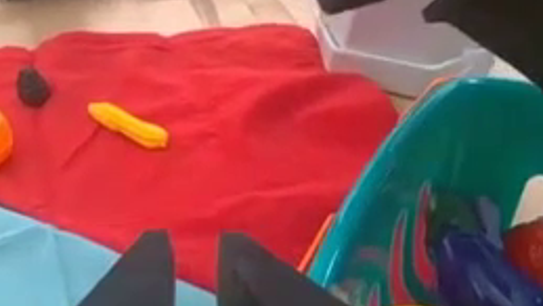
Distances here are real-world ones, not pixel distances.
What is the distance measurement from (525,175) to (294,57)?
226mm

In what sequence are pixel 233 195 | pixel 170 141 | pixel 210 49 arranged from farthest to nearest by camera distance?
pixel 210 49 > pixel 170 141 > pixel 233 195

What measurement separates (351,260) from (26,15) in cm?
44.9

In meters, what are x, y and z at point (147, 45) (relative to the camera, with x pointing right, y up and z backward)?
(-0.099, 0.086, -0.536)

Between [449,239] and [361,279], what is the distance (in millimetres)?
61

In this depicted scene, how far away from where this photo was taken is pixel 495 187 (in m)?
0.356

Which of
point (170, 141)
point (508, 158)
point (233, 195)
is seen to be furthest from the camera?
point (170, 141)

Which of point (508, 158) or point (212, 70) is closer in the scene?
point (508, 158)

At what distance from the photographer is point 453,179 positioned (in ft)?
1.133

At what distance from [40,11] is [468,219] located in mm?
431

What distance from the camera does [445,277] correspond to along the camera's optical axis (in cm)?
31.9

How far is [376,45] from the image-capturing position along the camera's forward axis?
1.626 ft

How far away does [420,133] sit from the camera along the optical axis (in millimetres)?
302

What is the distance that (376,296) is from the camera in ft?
0.990

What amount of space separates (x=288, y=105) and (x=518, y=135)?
0.529 feet

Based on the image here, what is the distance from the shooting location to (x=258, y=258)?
0.098 m

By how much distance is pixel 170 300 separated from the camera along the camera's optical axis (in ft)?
0.288

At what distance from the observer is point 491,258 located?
316 mm

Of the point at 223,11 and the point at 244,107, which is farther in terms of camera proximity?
the point at 223,11

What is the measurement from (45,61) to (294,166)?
0.712ft

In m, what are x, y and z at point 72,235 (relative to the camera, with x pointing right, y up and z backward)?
(-0.107, -0.045, -0.355)

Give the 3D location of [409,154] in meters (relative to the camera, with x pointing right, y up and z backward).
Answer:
(0.054, 0.000, -0.296)

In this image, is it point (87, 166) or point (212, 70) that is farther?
point (212, 70)
